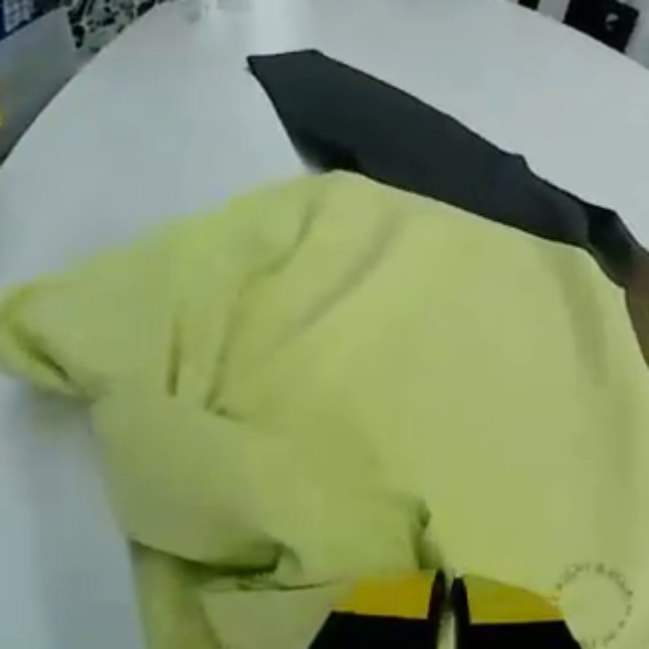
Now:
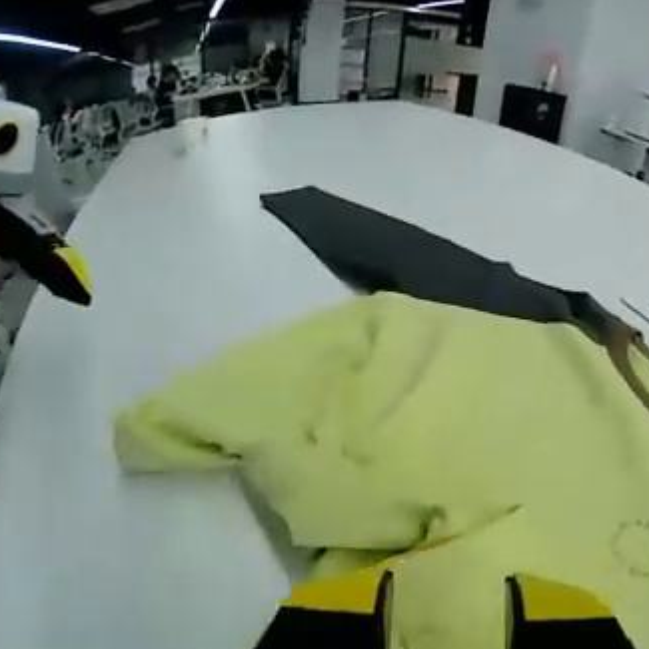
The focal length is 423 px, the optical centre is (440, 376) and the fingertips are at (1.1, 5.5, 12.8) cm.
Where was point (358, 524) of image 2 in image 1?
[198, 519]
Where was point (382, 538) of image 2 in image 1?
[224, 546]
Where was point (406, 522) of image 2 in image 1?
[255, 524]
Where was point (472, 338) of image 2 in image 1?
[439, 244]
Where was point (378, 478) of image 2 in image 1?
[244, 447]
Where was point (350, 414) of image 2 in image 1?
[237, 339]
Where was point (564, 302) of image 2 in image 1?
[581, 218]
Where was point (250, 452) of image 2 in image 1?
[97, 388]
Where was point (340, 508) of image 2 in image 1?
[180, 490]
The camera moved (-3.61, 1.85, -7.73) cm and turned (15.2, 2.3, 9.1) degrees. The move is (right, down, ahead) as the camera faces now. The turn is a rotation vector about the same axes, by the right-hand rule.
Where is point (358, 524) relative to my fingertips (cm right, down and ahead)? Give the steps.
Same point in image 1: (198, 519)
Lens distortion: too large to triangulate
Depth by eye ~ 17.2 cm
Right of the camera ~ -3.5 cm
Down from the camera ~ 6.4 cm
From the fingertips = (right, down, depth) - fingertips = (-3.5, 6.4, 17.2) - (1.1, 5.5, 12.8) = (-4.6, 0.9, 4.4) cm
Between the fingers? no
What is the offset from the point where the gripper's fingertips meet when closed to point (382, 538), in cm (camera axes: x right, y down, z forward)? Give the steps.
Same point in image 1: (224, 546)
Lens distortion: too large to triangulate
Depth by eye ~ 16.9 cm
Right of the camera ~ -2.5 cm
Down from the camera ~ 6.8 cm
From the fingertips = (right, down, depth) - fingertips = (-2.5, 6.8, 16.9) - (1.1, 5.5, 12.8) = (-3.6, 1.3, 4.1) cm
Between the fingers? no
